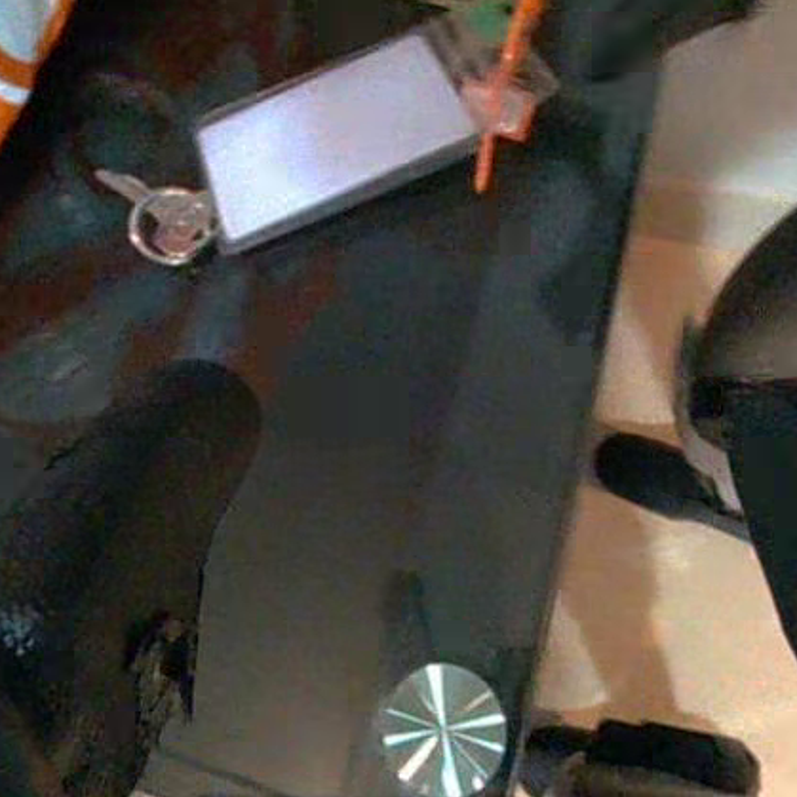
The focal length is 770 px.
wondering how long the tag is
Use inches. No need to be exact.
3 in

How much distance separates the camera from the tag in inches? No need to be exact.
9 in

